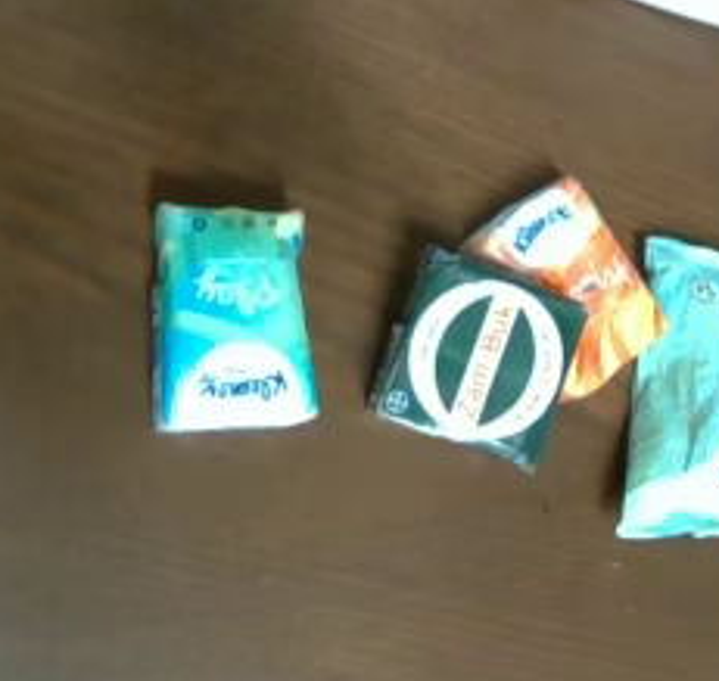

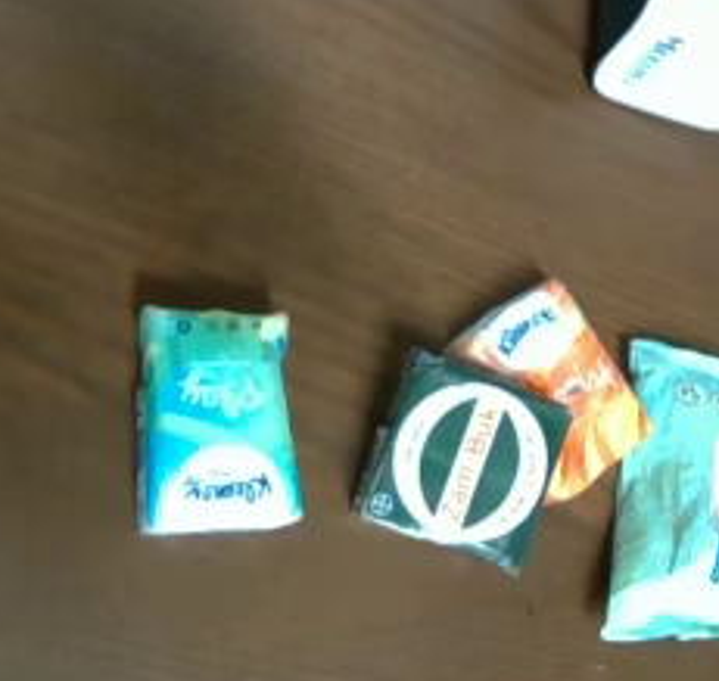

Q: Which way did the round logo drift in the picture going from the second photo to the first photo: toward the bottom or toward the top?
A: toward the top
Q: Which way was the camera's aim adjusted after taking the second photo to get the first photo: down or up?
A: down
